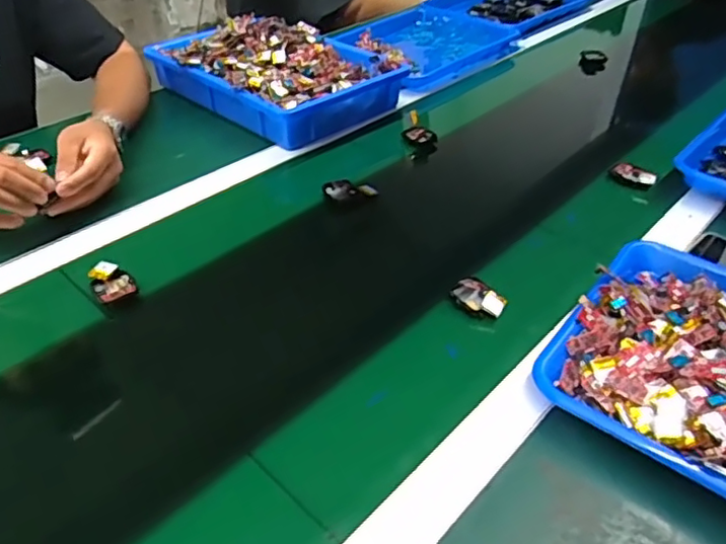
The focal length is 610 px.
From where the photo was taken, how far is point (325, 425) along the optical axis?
1.526 ft

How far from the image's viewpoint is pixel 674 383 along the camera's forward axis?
1.547ft

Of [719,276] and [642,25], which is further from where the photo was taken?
[642,25]

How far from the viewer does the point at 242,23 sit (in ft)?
2.956

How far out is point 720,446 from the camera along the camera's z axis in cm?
42.2

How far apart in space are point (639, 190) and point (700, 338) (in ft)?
0.932

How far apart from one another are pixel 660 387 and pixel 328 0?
39.96 inches

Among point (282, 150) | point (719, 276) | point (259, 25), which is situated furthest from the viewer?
point (259, 25)

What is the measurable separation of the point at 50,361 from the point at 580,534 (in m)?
0.819

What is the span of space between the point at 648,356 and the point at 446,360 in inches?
6.19

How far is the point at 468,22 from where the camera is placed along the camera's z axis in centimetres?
116.8

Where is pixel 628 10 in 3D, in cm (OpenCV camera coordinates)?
(65.0, -64.5, 149.1)

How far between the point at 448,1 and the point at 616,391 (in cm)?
104.0

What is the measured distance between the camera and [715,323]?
20.37 inches

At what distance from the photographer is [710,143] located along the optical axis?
2.571 ft

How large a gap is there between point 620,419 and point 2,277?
59.0 centimetres

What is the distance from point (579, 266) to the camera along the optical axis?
63.4 cm

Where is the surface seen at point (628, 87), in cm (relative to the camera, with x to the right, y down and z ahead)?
(72.8, -51.0, 168.1)

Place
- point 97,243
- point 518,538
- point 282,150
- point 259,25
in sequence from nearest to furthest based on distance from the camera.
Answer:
point 518,538, point 97,243, point 282,150, point 259,25

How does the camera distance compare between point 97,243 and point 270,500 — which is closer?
point 270,500

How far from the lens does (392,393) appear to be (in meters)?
0.496

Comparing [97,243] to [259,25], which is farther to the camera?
[259,25]

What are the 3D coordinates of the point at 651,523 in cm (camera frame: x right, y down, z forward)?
(18.8, 16.4, 41.6)
